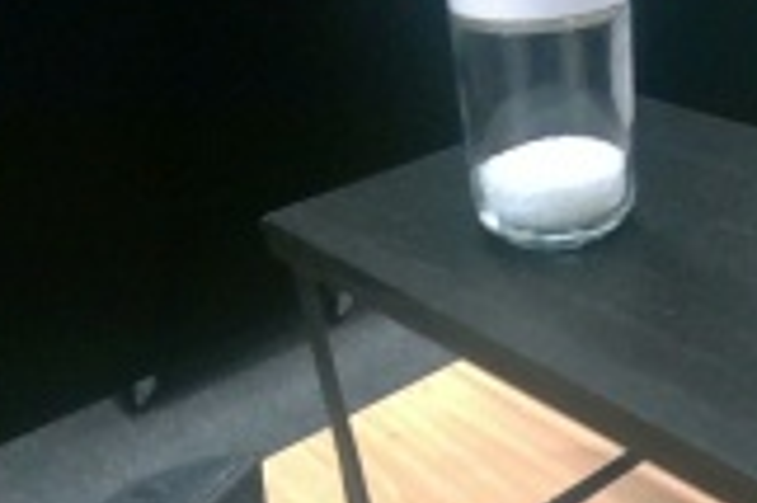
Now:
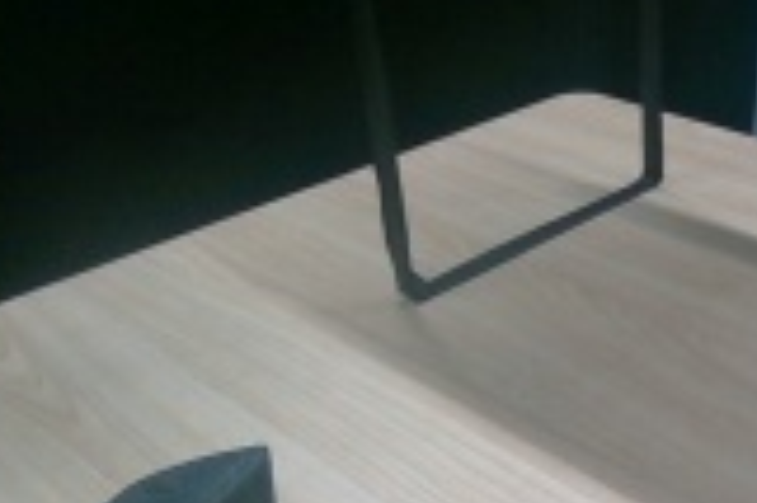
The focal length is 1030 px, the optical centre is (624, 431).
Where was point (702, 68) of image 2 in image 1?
hidden
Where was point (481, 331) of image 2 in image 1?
out of view
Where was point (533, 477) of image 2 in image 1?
out of view
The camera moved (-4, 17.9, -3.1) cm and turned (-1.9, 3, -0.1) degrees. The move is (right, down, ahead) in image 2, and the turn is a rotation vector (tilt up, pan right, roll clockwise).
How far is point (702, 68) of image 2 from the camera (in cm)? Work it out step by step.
Same point in image 1: hidden, so can't triangulate
Estimated depth ≈ 189.5 cm
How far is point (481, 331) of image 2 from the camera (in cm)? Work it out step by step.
Same point in image 1: out of view, so can't triangulate
Estimated depth ≈ 62.0 cm
